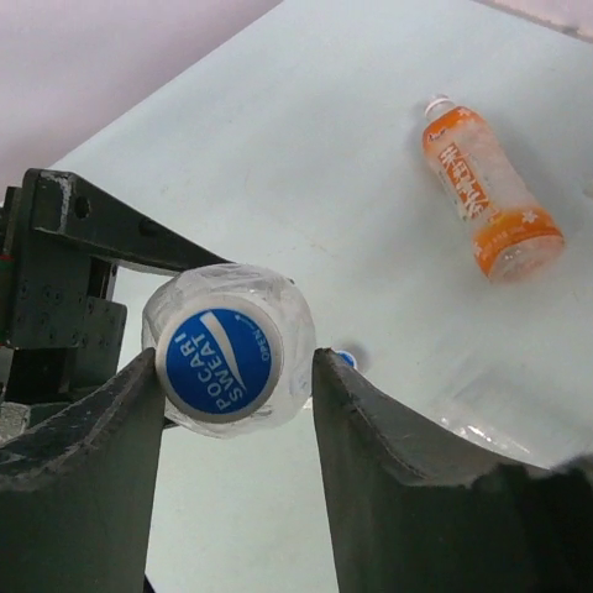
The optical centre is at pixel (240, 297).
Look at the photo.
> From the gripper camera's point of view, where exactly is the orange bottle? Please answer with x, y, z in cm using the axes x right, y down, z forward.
(22.3, -4.8, 42.4)
